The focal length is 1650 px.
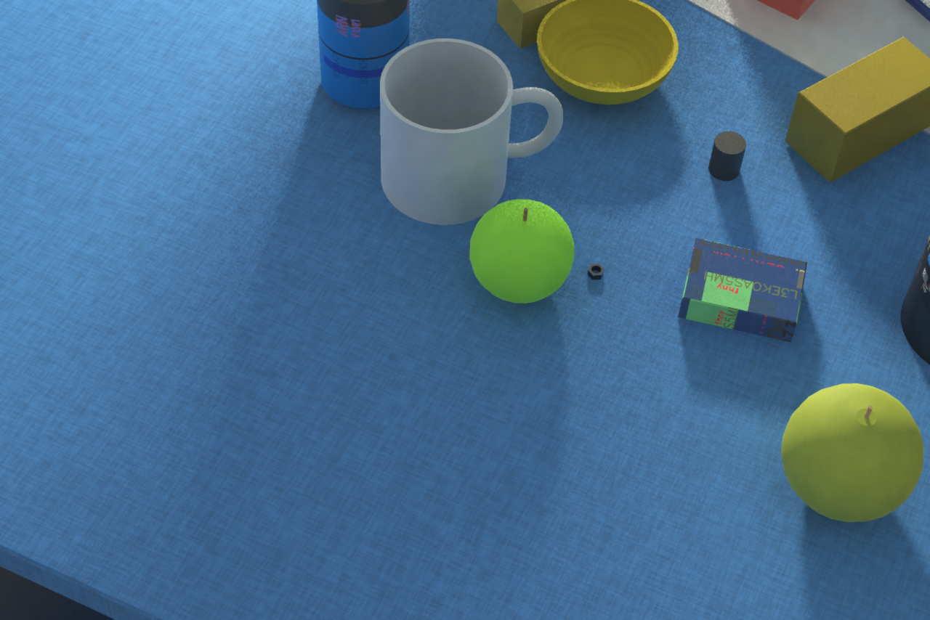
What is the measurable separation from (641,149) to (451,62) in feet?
0.50

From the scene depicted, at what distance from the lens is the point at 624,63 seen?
120.2cm

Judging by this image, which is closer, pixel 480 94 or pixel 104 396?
pixel 104 396

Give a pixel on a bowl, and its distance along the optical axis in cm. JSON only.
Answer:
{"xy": [607, 49], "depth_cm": 121.1}

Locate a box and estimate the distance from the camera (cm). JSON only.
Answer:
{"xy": [743, 290], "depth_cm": 105.6}

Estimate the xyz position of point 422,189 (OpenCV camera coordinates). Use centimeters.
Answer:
(-2.8, -7.9, 108.4)

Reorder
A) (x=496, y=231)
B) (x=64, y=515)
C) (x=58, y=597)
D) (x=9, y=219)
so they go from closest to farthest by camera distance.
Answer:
(x=64, y=515), (x=496, y=231), (x=9, y=219), (x=58, y=597)

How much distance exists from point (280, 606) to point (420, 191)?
29.8 centimetres

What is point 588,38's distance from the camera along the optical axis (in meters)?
1.21

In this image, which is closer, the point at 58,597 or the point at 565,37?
the point at 565,37

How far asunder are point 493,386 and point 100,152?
32.9 cm

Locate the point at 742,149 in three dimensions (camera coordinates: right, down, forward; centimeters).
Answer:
(18.8, -10.9, 112.3)

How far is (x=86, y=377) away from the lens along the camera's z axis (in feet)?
3.36

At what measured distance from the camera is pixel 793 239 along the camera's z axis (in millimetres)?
1111

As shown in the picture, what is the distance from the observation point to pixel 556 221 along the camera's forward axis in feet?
3.41

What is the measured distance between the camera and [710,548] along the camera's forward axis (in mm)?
966

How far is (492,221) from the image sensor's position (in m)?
1.04

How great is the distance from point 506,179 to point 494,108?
0.171ft

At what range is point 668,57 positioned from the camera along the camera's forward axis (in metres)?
1.18
